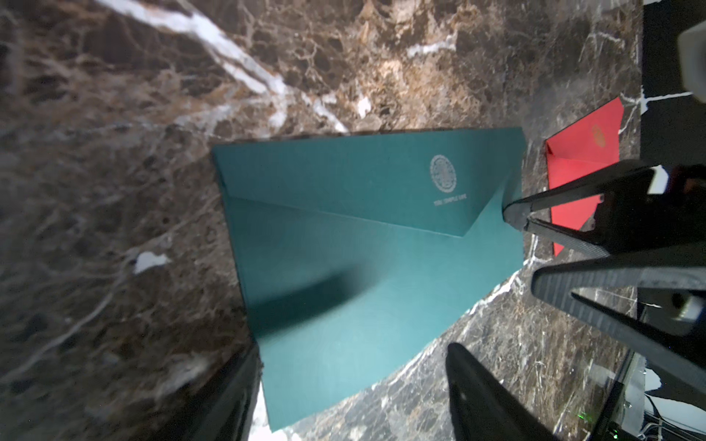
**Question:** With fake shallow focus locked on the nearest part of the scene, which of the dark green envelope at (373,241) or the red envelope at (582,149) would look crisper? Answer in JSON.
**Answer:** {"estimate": "the dark green envelope"}

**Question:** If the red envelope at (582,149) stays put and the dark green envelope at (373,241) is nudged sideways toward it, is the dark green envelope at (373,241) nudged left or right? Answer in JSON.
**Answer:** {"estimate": "right"}

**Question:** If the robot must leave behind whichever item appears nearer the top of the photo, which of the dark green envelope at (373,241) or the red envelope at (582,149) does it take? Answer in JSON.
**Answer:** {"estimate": "the dark green envelope"}

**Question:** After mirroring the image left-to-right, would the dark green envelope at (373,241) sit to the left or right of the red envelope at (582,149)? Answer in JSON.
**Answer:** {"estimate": "right"}

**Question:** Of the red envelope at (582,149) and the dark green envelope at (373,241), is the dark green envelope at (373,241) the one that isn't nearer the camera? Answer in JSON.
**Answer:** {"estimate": "no"}

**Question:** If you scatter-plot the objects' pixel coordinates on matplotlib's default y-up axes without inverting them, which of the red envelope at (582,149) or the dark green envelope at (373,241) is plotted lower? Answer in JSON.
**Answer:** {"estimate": "the red envelope"}

